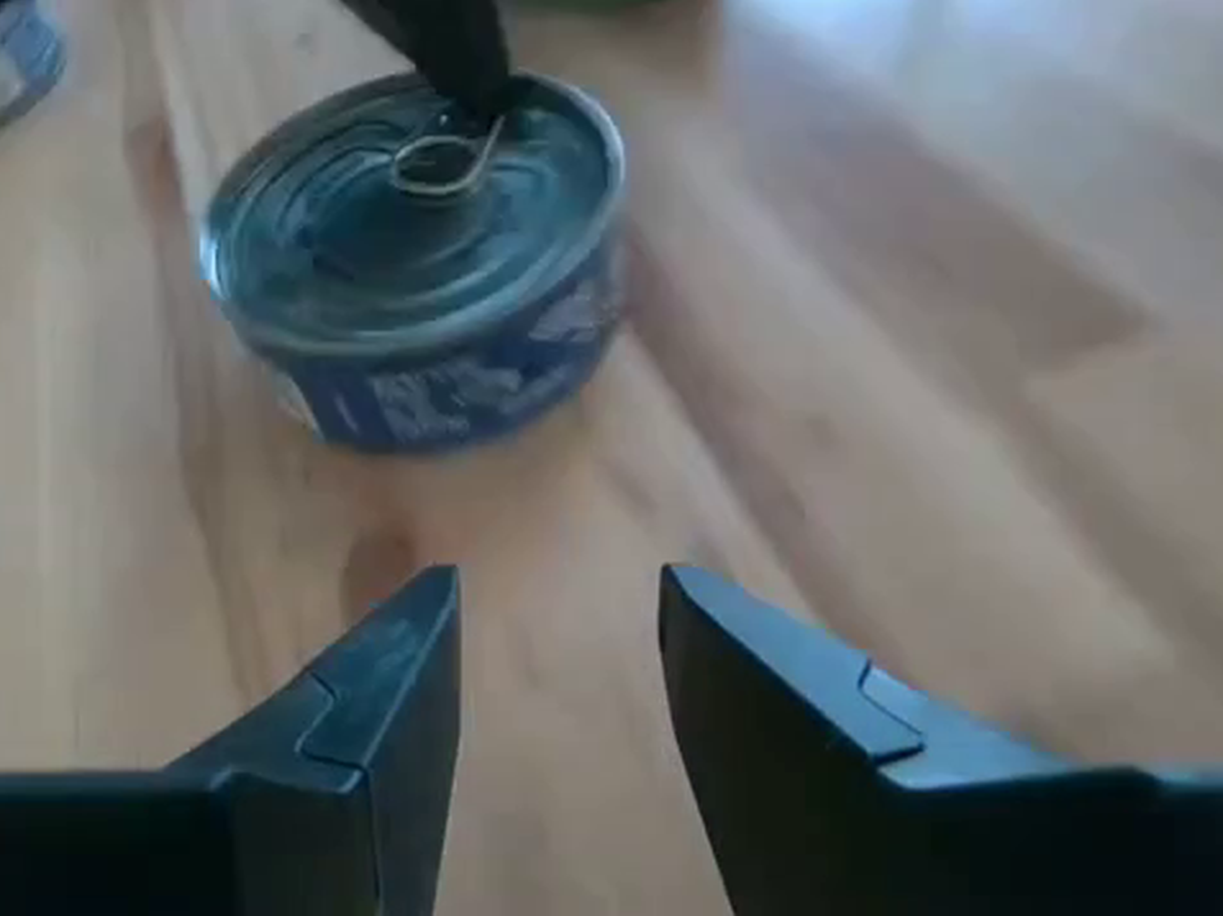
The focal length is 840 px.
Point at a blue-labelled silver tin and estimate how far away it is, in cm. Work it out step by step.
Position in the image: (416, 298)
Edges: (203, 262), (619, 262)
Size in pixels = 619 - 203 = 416 px
Physical size ~ 7.8 cm
Distance = focal length * physical size / size in pixels = 840 * 7.8 / 416 = 15.8 cm
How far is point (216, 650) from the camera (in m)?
0.152
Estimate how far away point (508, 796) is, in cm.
12.8
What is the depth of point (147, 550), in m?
0.167
